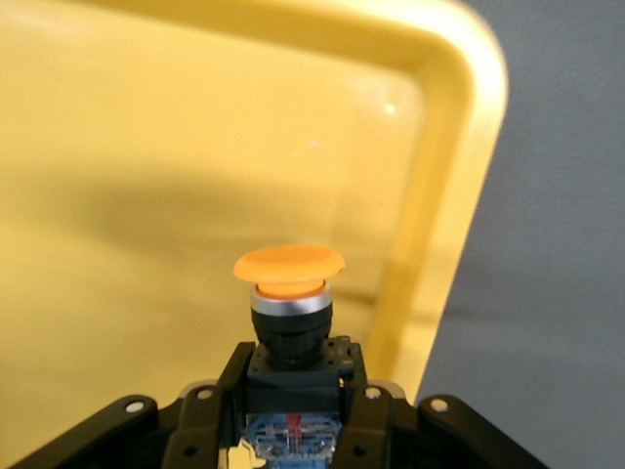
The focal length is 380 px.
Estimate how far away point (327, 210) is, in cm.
18.6
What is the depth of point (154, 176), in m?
0.183
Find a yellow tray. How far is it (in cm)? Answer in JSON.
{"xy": [181, 137], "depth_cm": 17.8}
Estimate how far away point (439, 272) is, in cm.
16.7
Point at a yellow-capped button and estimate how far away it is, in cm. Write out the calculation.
Location: (294, 271)
Edges: (234, 272), (338, 272)
Size in pixels = 338 - 234 = 104 px
True size: about 3.6 cm
Depth = focal length * true size / size in pixels = 380 * 3.6 / 104 = 13.2 cm
